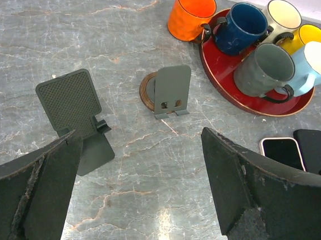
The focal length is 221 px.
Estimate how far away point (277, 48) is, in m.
0.448
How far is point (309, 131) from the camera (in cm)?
48.5
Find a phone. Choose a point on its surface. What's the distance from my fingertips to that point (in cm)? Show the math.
Where the fingertips would meet: at (142, 134), depth ≈ 14.9 cm
Phone: at (281, 151), depth ≈ 45.0 cm
Forward = object depth - fingertip depth = 45.0 - 14.9 = 30.1 cm
Right of the fingertips ≈ 28.3 cm
Down from the fingertips ≈ 7.5 cm
Total distance = √(forward² + right² + down²) = √(30.1² + 28.3² + 7.5²) = 42.0 cm
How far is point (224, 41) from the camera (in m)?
0.499
